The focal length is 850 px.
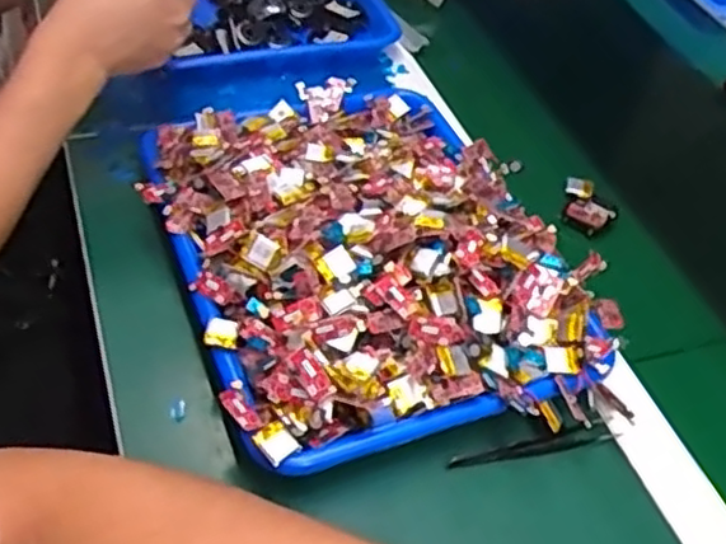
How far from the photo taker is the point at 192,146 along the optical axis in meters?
0.63

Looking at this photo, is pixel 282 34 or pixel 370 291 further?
pixel 282 34

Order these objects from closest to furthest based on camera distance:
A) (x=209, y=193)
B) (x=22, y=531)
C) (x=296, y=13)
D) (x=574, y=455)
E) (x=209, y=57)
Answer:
(x=22, y=531) → (x=574, y=455) → (x=209, y=193) → (x=209, y=57) → (x=296, y=13)

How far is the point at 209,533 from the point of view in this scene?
406 millimetres

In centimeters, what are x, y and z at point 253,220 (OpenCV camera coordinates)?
(-7.2, -3.4, 56.4)

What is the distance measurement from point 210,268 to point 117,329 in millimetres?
121

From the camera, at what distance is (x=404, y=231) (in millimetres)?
518

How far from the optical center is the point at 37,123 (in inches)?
22.07

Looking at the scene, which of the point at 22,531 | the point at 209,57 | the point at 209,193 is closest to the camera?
the point at 22,531

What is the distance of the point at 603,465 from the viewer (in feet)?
1.75

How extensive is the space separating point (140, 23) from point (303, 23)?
27.8 centimetres

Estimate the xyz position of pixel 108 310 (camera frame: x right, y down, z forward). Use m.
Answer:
(-0.189, 0.029, 0.635)

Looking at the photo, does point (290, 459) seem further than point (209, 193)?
No

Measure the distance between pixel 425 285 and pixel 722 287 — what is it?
1009 millimetres

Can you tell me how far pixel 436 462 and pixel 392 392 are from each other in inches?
2.05

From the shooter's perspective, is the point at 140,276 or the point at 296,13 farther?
the point at 296,13

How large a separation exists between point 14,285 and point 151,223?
0.18 meters

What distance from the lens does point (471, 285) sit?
0.53 m

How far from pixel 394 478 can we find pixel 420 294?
0.11 meters

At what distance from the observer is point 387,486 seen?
507 millimetres

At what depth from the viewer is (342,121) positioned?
2.303ft

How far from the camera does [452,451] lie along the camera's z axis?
1.674 feet

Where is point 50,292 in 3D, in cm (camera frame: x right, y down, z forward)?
(-28.1, 1.9, 76.8)
